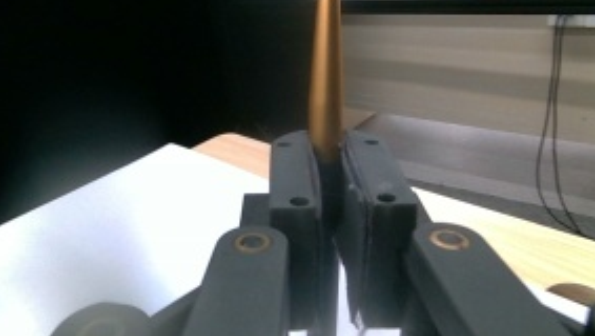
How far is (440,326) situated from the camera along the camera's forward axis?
63mm

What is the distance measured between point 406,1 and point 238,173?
757mm

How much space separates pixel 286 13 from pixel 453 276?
1386 mm

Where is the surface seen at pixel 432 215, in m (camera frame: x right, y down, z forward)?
(0.135, 0.047, 0.465)

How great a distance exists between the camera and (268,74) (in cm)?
154.6

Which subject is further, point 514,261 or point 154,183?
point 154,183

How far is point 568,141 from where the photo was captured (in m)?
1.376

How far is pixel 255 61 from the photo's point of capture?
1.557 meters

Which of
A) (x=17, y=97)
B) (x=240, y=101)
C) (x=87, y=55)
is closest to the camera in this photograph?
(x=17, y=97)

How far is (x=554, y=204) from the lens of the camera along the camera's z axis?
1488mm

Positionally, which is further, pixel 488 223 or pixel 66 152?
pixel 66 152

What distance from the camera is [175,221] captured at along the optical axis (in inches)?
19.39

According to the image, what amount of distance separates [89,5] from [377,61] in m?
0.998

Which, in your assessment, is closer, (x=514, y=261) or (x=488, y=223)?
(x=514, y=261)

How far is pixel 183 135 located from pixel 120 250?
4.156ft

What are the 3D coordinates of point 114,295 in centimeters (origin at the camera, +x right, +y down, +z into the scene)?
(-16.2, 11.2, 40.4)

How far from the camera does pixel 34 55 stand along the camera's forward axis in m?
1.252

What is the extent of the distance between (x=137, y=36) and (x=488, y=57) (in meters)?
1.130

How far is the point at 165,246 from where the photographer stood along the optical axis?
458 mm

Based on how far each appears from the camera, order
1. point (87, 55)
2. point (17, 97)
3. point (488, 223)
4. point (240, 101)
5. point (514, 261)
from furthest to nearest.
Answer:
point (240, 101) → point (87, 55) → point (17, 97) → point (488, 223) → point (514, 261)

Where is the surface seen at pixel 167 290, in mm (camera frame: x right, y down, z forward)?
(-114, 107, 399)

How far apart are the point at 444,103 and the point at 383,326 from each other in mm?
1594

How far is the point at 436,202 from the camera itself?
48.7cm
